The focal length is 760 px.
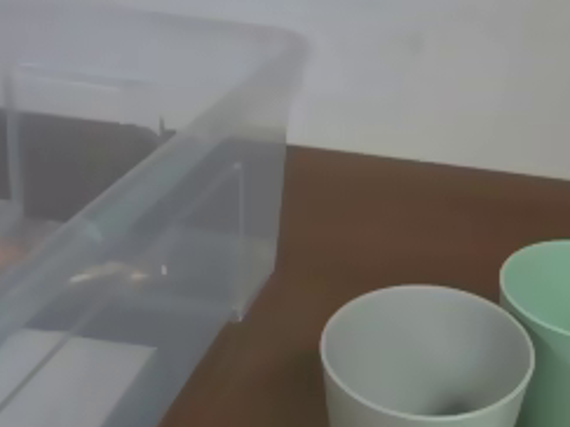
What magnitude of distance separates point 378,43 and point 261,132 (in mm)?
244

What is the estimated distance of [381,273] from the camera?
0.469 m

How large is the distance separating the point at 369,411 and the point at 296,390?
136 mm

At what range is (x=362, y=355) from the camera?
11.66 inches

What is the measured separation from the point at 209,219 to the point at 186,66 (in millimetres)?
138

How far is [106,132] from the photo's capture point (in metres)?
0.492

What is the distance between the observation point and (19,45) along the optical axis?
481 mm

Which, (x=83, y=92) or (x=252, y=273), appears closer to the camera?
(x=252, y=273)

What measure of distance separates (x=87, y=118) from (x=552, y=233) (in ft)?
1.017

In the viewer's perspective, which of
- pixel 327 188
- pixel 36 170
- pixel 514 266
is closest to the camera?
pixel 514 266

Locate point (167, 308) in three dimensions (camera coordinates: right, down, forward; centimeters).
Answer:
(-4.7, 4.0, 33.5)

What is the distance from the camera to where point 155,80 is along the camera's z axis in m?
0.467

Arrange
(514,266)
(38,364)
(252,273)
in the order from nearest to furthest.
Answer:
(38,364)
(514,266)
(252,273)

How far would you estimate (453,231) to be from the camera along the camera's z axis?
517 millimetres

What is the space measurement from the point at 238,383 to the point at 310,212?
188 mm

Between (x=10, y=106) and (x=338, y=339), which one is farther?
(x=10, y=106)

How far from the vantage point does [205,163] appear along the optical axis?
12.14 inches

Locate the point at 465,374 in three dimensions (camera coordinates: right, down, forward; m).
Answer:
(0.073, 0.066, 0.302)

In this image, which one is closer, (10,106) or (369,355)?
(369,355)

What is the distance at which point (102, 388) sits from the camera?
0.301 meters

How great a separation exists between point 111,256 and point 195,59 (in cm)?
22.1

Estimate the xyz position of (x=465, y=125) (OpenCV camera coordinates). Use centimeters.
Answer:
(14.6, -7.1, 60.2)

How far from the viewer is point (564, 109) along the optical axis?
572 mm
